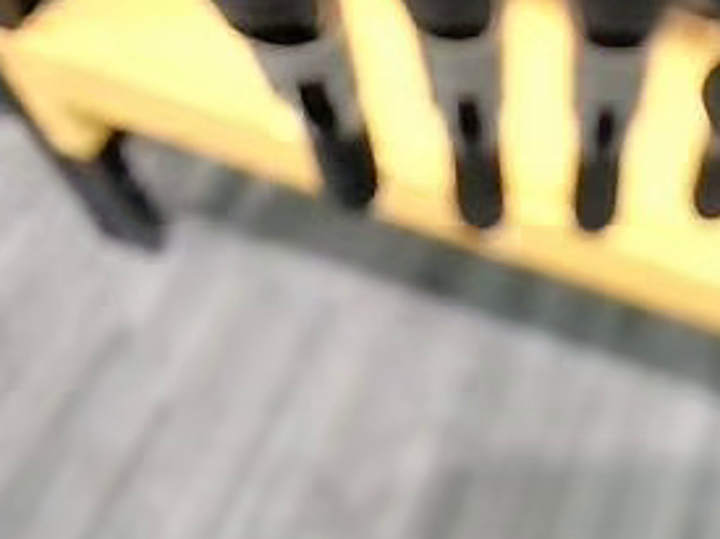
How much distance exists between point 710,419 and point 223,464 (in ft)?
1.073

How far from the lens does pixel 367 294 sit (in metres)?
0.583

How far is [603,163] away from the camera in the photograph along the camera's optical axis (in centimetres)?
14.9

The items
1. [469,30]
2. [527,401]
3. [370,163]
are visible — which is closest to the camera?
[469,30]

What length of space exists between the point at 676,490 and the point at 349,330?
25.1 cm

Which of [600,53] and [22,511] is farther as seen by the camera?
[22,511]

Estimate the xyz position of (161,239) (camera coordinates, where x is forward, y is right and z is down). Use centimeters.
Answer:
(62.7, -14.1, -2.0)

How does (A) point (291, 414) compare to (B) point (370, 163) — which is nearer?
(B) point (370, 163)

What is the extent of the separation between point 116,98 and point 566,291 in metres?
0.311

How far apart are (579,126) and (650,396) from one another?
41.8 centimetres

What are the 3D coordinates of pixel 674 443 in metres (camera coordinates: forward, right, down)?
(0.494, 0.210, 0.115)

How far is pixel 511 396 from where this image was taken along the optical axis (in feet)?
1.729

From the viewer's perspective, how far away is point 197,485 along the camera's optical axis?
0.522m

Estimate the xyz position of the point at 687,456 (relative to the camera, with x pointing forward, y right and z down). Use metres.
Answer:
(0.489, 0.217, 0.123)

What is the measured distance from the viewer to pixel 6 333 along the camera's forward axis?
0.600m

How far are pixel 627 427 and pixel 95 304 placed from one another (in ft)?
1.256

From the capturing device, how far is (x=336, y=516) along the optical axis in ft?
1.633

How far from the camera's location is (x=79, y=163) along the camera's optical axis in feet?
1.880

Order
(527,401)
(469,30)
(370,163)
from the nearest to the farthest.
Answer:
(469,30), (370,163), (527,401)

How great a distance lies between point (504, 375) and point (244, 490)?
18.7 cm

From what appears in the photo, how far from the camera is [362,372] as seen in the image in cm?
54.9

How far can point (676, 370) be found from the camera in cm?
52.3
